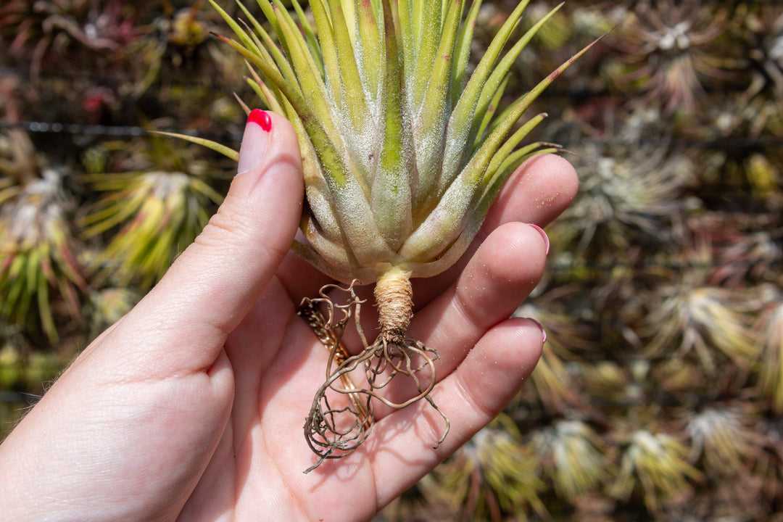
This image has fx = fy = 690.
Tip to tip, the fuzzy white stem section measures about 1.6 centimetres.
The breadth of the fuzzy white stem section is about 0.8 centimetres.
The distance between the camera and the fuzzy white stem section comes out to 15.2 centimetres.
